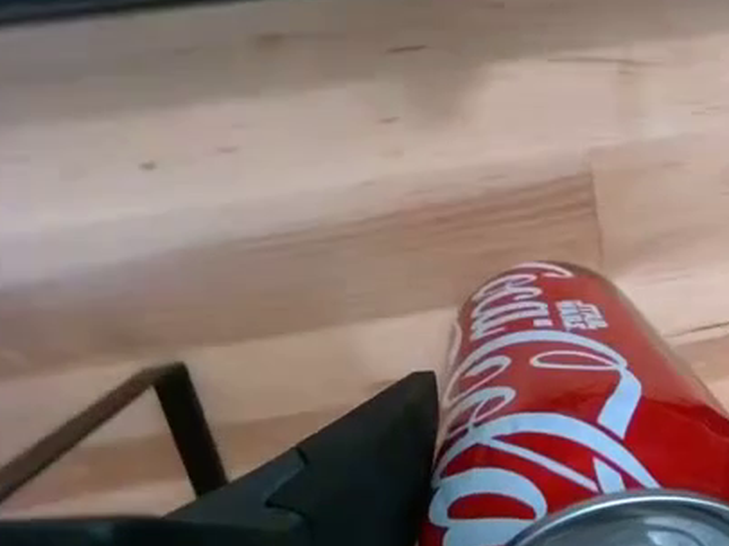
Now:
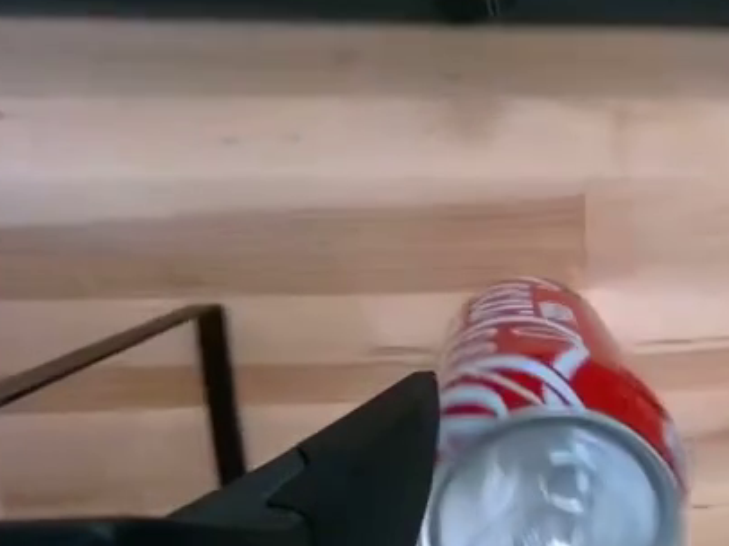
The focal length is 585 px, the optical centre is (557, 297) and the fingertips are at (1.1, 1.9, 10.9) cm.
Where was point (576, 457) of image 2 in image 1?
out of view
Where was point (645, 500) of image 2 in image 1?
out of view
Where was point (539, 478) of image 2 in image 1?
out of view
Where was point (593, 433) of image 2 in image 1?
[675, 516]
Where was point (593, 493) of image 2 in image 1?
out of view
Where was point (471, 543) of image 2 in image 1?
out of view
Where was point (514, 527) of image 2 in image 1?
out of view
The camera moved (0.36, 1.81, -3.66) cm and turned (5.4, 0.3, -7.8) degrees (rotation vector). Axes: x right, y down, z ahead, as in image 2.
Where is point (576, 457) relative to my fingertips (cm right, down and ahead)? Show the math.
In image 1: out of view, so can't triangulate
Depth ≈ 11.9 cm
Right of the camera = (x - centre x) · depth / focal length = (576 - 557) · 11.9 / 585 = 0.4 cm
Down from the camera = (y - centre y) · depth / focal length = (457 - 297) · 11.9 / 585 = 3.3 cm
Offset = (right, down, depth) - fingertips = (0.4, 3.3, 11.9) - (1.1, 1.9, 10.9) = (-0.7, 1.4, 1.0) cm
Between the fingers? maybe
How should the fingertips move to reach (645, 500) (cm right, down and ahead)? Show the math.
In image 1: out of view, so can't triangulate
Depth ≈ 12.1 cm
Right of the camera = (x - centre x) · depth / focal length = (645 - 557) · 12.1 / 585 = 1.8 cm
Down from the camera = (y - centre y) · depth / focal length = (500 - 297) · 12.1 / 585 = 4.2 cm
Offset = (right, down, depth) - fingertips = (1.8, 4.2, 12.1) - (1.1, 1.9, 10.9) = (0.7, 2.3, 1.2) cm
Between the fingers? no
